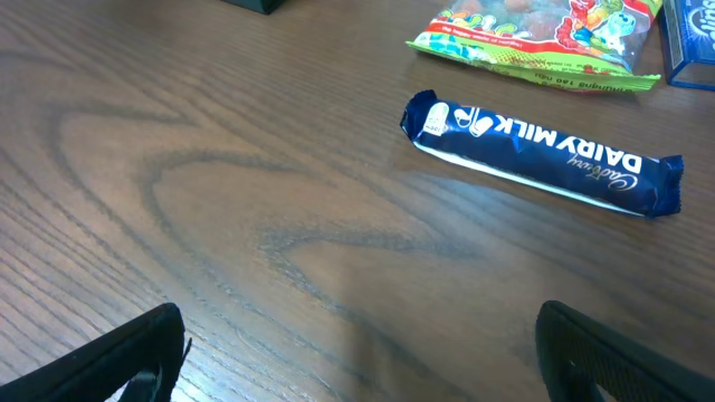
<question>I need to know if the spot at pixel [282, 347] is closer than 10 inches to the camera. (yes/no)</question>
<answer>Yes</answer>
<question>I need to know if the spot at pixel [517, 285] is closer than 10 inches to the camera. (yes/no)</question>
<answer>Yes</answer>
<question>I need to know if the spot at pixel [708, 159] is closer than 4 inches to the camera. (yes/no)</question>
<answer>No</answer>
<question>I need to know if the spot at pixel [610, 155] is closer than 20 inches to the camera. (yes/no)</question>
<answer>Yes</answer>
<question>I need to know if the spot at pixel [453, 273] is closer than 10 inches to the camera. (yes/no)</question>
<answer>Yes</answer>
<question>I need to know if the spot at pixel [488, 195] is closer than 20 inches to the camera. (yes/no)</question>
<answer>Yes</answer>
